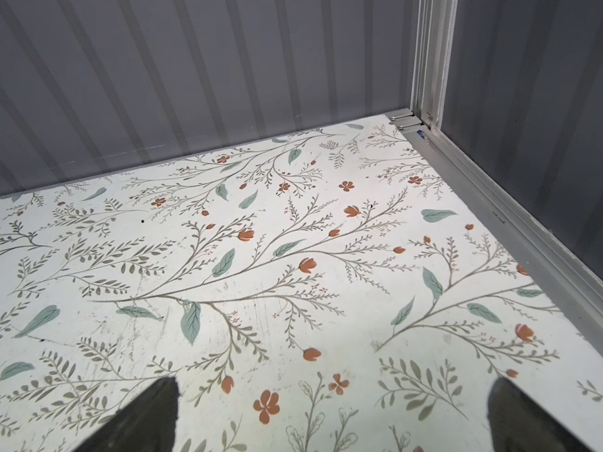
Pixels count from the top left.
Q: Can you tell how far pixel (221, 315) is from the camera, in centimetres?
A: 25.4 centimetres.
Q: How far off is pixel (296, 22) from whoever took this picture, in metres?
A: 0.394 metres.
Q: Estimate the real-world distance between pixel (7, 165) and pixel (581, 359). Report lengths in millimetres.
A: 641 millimetres.
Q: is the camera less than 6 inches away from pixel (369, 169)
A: No.
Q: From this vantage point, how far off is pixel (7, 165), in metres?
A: 0.454 metres.
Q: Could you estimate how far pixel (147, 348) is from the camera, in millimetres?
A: 245 millimetres.
